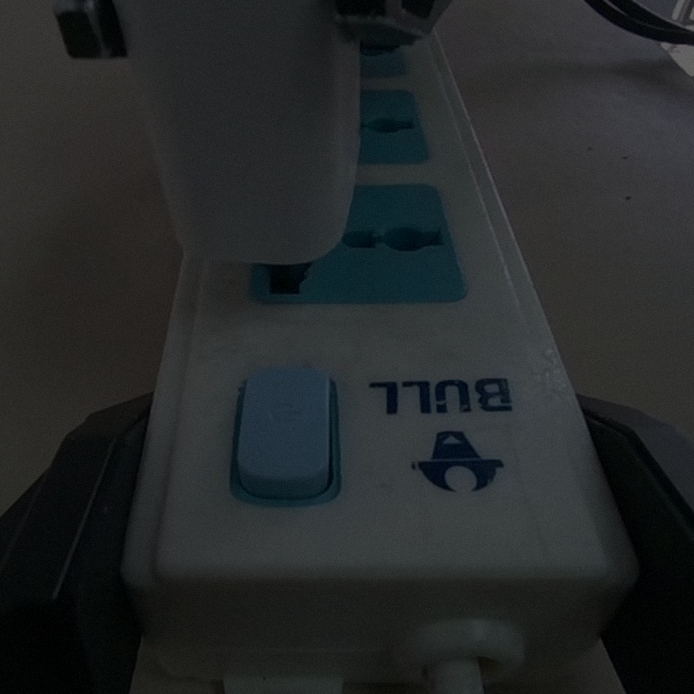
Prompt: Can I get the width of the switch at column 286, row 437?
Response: 1.2 cm

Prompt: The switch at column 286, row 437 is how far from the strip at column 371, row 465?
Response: 1.1 cm

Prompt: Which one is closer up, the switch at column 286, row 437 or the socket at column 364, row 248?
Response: the switch

